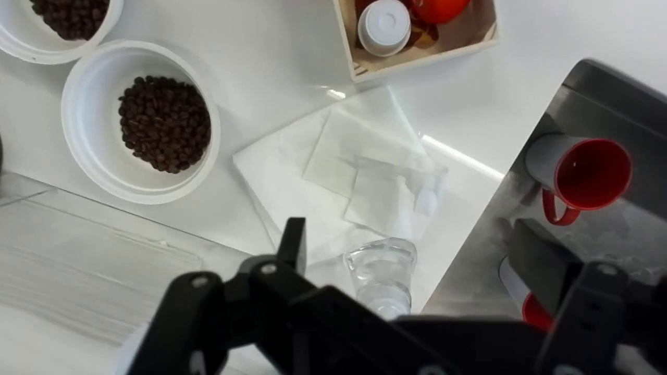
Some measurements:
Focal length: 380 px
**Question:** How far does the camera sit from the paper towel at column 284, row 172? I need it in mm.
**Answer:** ~411 mm

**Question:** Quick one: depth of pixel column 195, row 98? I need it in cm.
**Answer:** ~39.9 cm

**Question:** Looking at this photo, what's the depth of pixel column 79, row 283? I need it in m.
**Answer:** ~0.364 m

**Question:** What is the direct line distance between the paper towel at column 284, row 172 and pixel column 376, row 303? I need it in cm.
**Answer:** ~17.4 cm

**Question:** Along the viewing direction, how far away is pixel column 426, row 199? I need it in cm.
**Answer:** ~37.5 cm

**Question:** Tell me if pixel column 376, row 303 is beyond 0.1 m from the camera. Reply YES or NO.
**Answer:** YES

